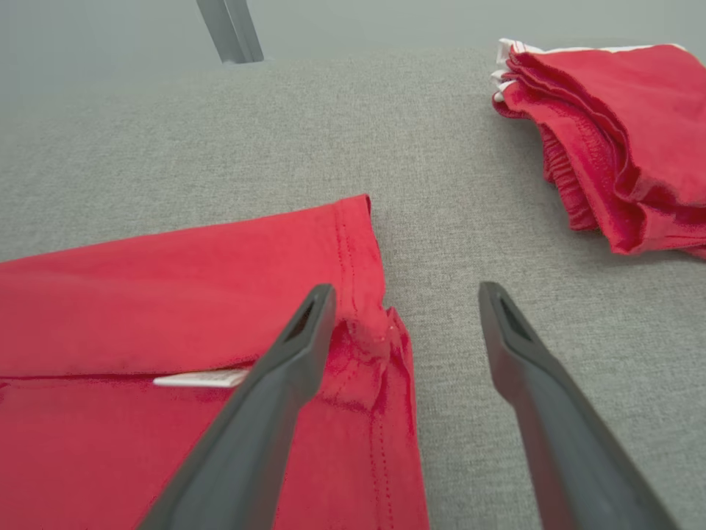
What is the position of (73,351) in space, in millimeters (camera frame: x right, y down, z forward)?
(-119, 37, 165)

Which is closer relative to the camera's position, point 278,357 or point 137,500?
point 278,357

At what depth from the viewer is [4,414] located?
16.2cm

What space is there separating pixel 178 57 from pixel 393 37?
1.200 ft

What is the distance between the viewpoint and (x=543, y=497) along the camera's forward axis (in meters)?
0.06

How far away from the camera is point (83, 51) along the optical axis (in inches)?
24.86

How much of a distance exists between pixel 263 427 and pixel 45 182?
279 mm

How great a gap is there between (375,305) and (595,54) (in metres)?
0.22

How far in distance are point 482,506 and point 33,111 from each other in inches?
17.28

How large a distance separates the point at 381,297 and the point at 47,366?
145 millimetres

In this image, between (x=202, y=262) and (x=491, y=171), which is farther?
(x=491, y=171)

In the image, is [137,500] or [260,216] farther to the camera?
[260,216]

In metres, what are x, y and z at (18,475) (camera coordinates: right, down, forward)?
(-0.132, 0.083, 0.149)

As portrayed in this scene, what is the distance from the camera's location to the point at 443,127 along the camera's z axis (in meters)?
0.24

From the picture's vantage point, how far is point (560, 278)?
0.17 metres

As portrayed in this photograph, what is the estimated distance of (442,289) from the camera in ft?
0.56

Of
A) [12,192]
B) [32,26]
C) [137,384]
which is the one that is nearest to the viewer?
[137,384]

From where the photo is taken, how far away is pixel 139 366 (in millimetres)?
159

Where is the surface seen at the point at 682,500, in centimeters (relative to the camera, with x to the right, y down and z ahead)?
(12.0, 8.7, 11.6)

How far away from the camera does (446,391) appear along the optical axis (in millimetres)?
147

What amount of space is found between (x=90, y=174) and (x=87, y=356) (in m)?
0.15

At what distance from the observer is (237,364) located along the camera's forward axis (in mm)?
156

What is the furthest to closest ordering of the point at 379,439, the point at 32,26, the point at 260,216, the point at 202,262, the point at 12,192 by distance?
the point at 32,26, the point at 12,192, the point at 260,216, the point at 202,262, the point at 379,439
